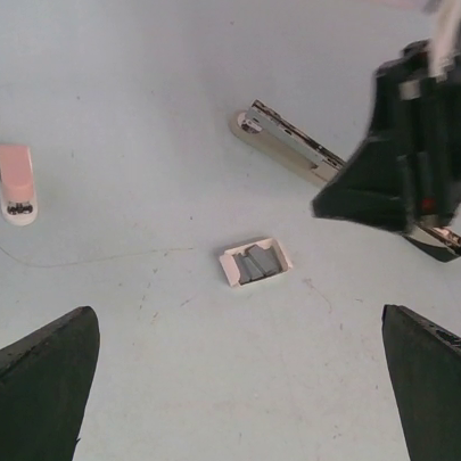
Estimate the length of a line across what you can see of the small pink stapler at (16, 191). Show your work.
True size ~ 6.4 cm
Edges: (11, 144), (21, 224)
Size in the image = sqrt((21 - 11)**2 + (224 - 144)**2) = 81 px
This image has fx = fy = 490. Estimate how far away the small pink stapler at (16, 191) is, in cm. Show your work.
Depth = focal length * true size / size in the image = 490 * 6.4 / 81 = 38.7 cm
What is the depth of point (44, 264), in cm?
39.1
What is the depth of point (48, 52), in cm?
48.3
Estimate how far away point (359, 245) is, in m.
0.51
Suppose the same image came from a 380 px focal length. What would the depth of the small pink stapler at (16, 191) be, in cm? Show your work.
Depth = focal length * true size / size in the image = 380 * 6.4 / 81 = 30.0 cm
